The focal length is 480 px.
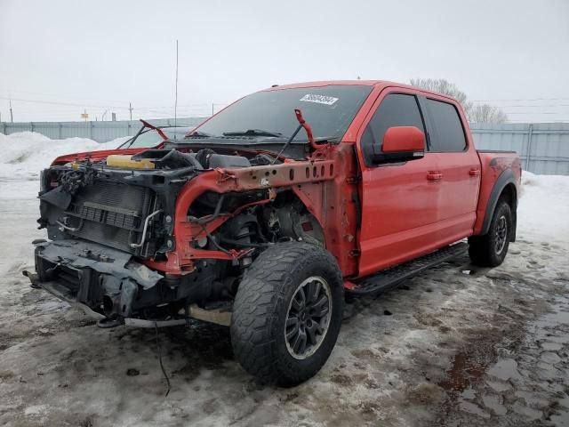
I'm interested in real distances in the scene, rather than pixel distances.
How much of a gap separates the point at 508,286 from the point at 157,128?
3.99 meters

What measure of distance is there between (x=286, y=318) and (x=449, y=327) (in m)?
1.90

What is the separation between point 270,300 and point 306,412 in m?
0.66

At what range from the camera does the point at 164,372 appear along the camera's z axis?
2.97 metres

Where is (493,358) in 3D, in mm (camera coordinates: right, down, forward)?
(1514, 1051, 3439)

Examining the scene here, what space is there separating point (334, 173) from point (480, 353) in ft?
5.66

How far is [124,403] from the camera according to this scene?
2688 mm

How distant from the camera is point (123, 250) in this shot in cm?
287

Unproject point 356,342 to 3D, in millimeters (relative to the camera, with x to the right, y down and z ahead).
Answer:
(542, 979, 3602)

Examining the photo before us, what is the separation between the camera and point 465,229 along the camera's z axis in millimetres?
5074

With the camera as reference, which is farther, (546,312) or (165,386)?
(546,312)

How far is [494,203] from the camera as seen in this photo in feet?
17.9

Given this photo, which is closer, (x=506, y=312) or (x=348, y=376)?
(x=348, y=376)

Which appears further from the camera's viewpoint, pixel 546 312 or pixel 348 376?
pixel 546 312

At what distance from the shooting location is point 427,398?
2855 millimetres

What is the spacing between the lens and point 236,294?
2916mm

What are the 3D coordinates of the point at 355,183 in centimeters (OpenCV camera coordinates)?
(52, -22, 347)

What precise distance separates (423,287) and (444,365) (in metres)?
1.78

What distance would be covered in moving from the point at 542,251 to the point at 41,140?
25.2 meters

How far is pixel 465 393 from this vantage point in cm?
293

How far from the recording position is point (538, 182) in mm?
12180
